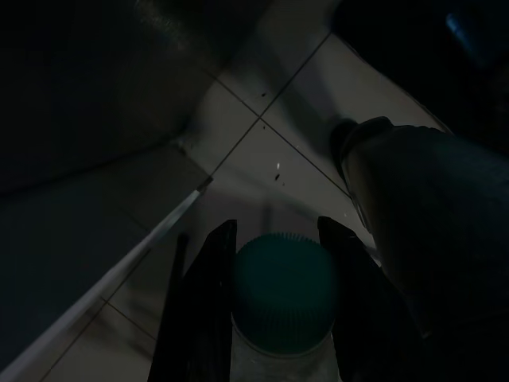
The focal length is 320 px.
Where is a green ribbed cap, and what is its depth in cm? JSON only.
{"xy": [285, 282], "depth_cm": 7.7}
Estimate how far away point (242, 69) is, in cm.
60.1
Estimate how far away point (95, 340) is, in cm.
78.3
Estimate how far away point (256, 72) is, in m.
0.599
